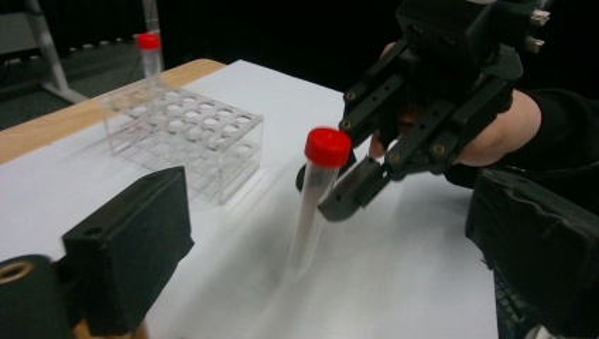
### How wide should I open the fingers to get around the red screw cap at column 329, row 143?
about 1.9 centimeters

